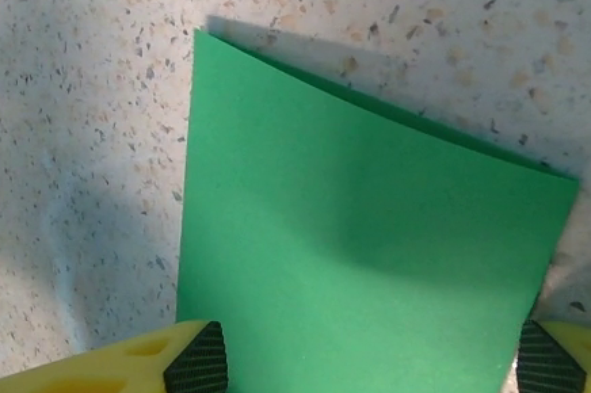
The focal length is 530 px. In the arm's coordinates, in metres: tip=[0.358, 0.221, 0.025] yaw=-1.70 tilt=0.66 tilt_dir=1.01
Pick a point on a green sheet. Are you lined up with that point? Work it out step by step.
Green sheet: pixel (366, 252)
Going straight down, the gripper lands at: (418, 310)
Error right in the picture ≈ -0.011 m
Error up in the picture ≈ 0.010 m
Picture right, in the arm's axes = (cos(yaw), sin(yaw)) = (cos(-1.70), sin(-1.70)) = (-0.129, -0.992)
Picture up, in the arm's axes = (-sin(yaw), cos(yaw)) = (0.992, -0.129)
Move = error right × picture right + error up × picture up = -0.011 × (-0.129, -0.992) + 0.010 × (0.992, -0.129) = (0.011, 0.010) m
Target = tip + move = (0.358, 0.221) + (0.011, 0.010) = (0.369, 0.231) m
Length of the move = √(0.011² + 0.010²) = 0.015 m
Lined up (within 0.02 m)? 0.015 < 0.02, so yes
